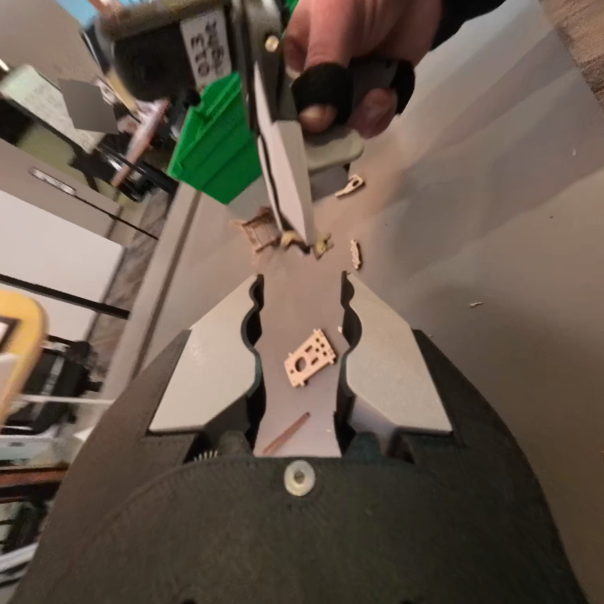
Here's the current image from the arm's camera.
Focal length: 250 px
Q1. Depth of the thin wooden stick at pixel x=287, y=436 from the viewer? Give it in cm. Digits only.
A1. 20.5

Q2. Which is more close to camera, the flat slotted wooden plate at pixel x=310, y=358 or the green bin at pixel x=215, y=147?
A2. flat slotted wooden plate

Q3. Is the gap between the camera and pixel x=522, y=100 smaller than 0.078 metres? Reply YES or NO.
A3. NO.

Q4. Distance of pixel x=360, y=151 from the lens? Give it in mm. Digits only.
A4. 152

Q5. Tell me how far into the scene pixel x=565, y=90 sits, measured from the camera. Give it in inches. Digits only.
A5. 6.6

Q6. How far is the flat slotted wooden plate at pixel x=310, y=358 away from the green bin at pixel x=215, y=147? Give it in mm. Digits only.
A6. 339

